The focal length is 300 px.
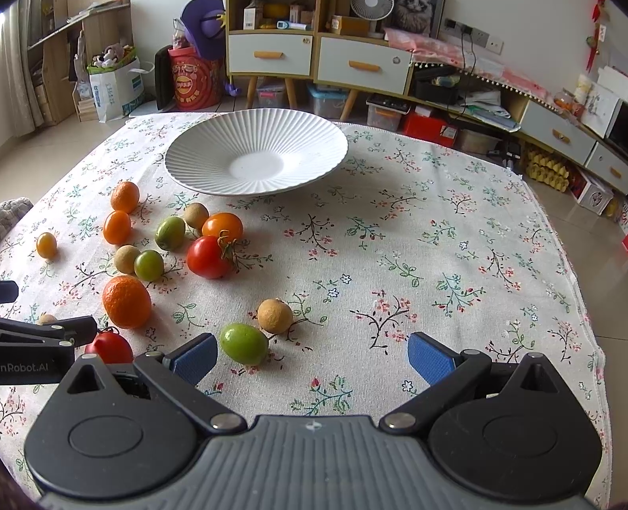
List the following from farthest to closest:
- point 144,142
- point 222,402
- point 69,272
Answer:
1. point 144,142
2. point 69,272
3. point 222,402

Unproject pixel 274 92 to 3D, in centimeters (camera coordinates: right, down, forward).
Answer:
(-17.2, -72.7, 116.7)

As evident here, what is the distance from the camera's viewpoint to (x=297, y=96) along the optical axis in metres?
1.19

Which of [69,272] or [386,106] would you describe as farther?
[386,106]

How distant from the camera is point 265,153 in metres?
0.35

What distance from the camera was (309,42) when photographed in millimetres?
938

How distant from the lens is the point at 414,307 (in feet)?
0.77

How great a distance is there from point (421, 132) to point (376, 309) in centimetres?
115.0

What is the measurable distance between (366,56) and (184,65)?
82.5 cm

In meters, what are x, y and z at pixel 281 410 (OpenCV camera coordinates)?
(-0.021, 0.100, 0.171)

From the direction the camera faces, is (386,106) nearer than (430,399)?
No

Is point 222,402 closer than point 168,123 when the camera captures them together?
Yes

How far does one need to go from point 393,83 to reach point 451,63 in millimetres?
260

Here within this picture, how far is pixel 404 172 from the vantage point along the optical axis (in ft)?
1.24

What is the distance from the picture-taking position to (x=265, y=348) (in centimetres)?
18.6

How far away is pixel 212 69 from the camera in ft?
3.79

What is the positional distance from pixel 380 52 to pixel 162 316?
1157mm

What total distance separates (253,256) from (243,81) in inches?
48.39

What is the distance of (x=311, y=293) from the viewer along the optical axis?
0.24m

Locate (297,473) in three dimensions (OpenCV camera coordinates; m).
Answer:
(-0.003, 0.037, 0.040)

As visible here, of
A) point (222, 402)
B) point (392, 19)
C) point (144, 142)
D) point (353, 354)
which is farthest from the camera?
point (392, 19)

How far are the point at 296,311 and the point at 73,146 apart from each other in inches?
64.80

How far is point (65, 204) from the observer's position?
0.29 meters
